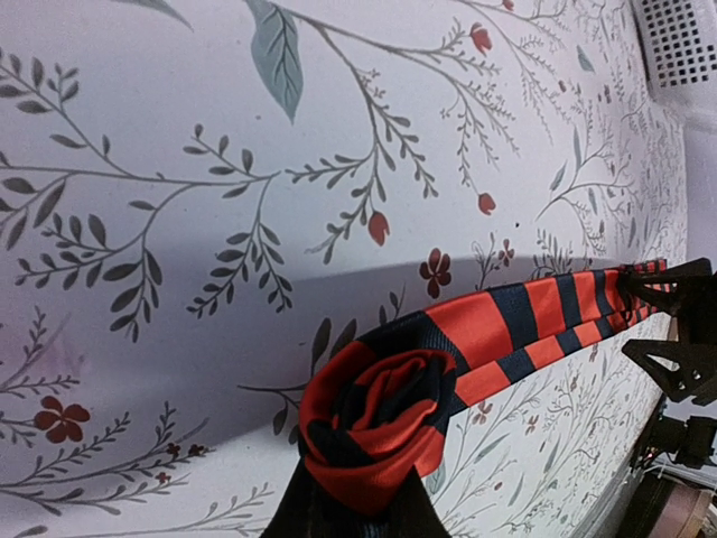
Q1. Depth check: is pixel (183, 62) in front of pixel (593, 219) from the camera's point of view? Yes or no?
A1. yes

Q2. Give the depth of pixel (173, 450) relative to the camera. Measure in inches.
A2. 3.5 inches

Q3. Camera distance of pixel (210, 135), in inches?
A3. 3.5 inches

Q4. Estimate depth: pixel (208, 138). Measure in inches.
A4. 3.5 inches

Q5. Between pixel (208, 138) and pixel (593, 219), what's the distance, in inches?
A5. 9.3 inches

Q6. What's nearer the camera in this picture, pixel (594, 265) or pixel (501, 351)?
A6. pixel (501, 351)

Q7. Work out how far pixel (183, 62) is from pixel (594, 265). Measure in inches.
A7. 10.2 inches

